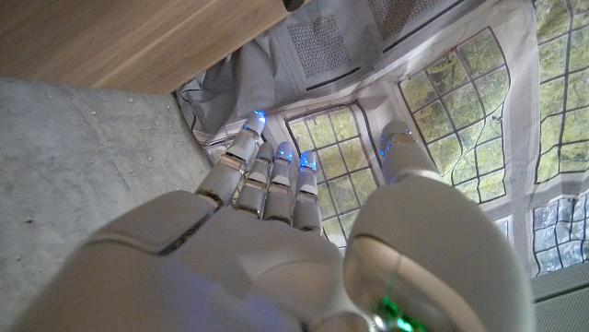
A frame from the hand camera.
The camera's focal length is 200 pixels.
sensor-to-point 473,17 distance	37.9 centimetres
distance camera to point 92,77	31.3 centimetres
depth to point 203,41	37.0 centimetres
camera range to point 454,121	39.5 centimetres
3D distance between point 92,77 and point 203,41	17.7 centimetres
